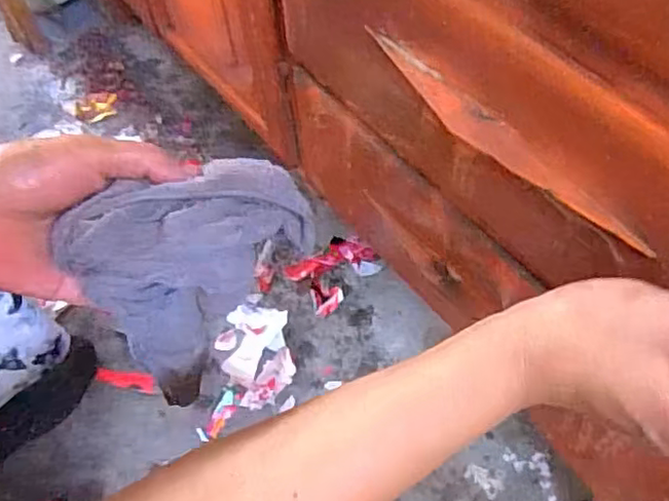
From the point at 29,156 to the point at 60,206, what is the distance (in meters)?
0.028

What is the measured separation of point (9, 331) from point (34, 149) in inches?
14.51

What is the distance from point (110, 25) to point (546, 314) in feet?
3.377

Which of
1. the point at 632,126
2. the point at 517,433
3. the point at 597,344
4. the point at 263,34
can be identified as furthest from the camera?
the point at 517,433

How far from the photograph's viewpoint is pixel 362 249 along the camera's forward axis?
2.924 feet

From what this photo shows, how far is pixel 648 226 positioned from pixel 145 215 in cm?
26.1

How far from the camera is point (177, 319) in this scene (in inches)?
15.14

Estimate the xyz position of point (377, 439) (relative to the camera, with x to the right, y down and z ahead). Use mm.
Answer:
(19, 85, 293)

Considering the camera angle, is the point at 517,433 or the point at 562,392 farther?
the point at 517,433

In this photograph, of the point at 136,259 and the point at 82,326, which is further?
the point at 82,326

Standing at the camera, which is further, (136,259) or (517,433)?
(517,433)

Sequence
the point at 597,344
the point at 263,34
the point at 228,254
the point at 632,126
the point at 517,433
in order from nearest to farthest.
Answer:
the point at 597,344, the point at 632,126, the point at 228,254, the point at 263,34, the point at 517,433

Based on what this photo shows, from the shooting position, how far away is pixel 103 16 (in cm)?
110.8

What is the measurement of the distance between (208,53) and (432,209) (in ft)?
1.239

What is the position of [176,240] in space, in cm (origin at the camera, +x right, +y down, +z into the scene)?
(-8.2, -0.5, 34.2)

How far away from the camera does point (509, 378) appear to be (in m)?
0.289

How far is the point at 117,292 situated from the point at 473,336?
18.3cm

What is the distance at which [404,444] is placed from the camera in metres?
0.291

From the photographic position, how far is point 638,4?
0.273m

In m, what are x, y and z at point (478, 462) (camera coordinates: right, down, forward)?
(0.162, 0.239, 0.735)

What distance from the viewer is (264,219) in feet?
1.231

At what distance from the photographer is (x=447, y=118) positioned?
1.301 ft

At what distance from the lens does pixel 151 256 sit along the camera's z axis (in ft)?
1.109
